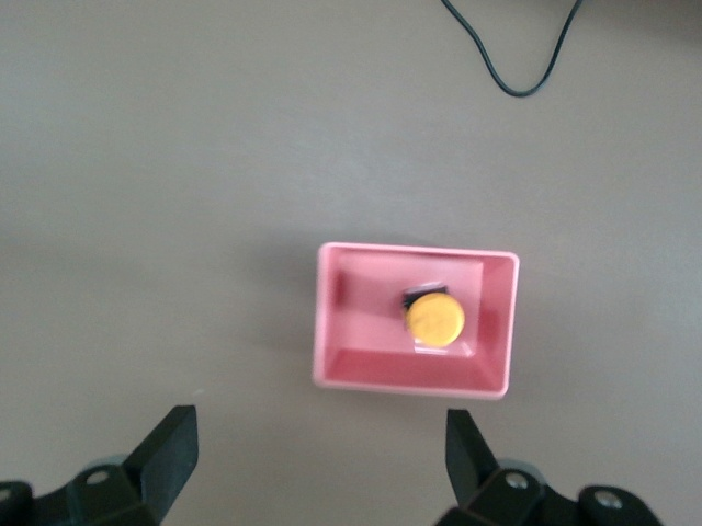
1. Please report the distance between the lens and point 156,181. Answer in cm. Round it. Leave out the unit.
39
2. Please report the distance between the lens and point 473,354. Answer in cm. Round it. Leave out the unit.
38
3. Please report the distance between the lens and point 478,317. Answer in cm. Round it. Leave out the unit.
38
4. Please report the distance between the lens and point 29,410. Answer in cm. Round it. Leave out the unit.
42
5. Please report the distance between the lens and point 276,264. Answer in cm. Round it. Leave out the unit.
39
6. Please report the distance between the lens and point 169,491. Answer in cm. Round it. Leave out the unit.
13
